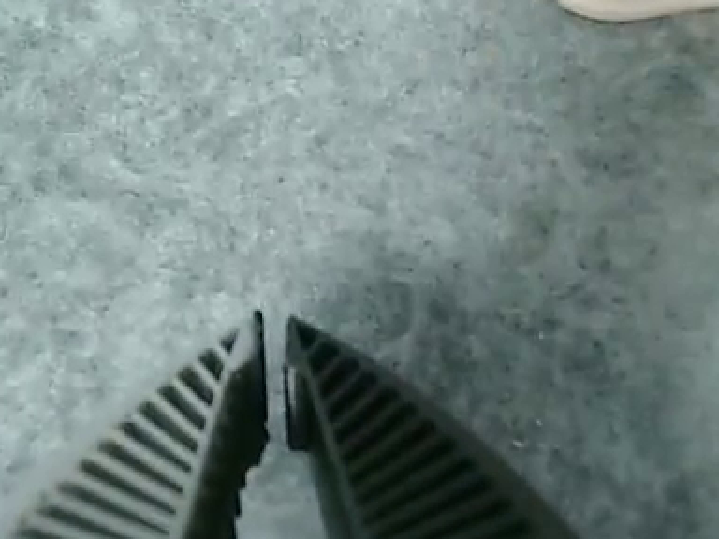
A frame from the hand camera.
Q: Point x=47, y=446 closer than 10 in to the lens? (Y/N)
A: Y
Q: I'm wondering how far point x=540, y=509 is from point x=652, y=538. Use a full sentence.
A: The Euclidean distance from point x=652, y=538 to point x=540, y=509 measures 2.7 in.
Q: Relative to the camera, is point x=540, y=509 nearer than point x=527, y=476? (Y/N)
A: Y
Q: How much distance separates the camera from point x=652, y=538? Use a full sentence.
A: From the lens, point x=652, y=538 is about 5.9 in away.
Q: Find the distance between point x=600, y=513 and the camera. Use a full sentence.
A: The distance from the camera to point x=600, y=513 is 5.9 in.
